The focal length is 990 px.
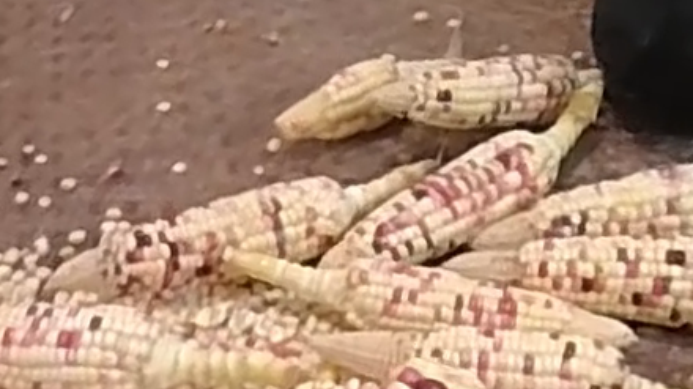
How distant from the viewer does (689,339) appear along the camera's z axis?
569 millimetres

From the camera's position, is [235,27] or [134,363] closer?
[134,363]

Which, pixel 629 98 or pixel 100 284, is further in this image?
pixel 629 98

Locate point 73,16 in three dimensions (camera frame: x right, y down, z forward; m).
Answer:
(-0.255, -0.166, 0.911)

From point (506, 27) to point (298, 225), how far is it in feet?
1.15

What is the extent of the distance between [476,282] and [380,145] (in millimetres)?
188

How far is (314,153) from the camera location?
70.6 cm

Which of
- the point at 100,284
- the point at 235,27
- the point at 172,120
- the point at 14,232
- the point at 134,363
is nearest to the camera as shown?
the point at 134,363

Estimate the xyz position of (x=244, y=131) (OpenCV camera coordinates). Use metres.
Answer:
(-0.076, -0.047, 0.735)

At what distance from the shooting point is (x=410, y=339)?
0.52 metres

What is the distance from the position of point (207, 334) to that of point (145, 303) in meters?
0.04

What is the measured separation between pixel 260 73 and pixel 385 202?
0.775 feet

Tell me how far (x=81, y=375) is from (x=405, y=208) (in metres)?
0.21

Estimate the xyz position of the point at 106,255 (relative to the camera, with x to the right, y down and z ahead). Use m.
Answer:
(-0.136, 0.035, 0.557)

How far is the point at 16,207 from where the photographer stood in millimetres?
679

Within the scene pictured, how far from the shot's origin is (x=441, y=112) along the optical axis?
0.67 meters

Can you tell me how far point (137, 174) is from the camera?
696mm

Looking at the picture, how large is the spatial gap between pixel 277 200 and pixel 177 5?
38.1 centimetres

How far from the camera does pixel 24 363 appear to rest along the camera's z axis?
499mm

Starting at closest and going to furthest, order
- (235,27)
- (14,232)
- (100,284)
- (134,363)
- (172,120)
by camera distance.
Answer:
(134,363) → (100,284) → (14,232) → (172,120) → (235,27)

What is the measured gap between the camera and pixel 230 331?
56.9 cm

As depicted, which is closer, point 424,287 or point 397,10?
point 424,287

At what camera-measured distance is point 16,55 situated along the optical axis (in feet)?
2.84
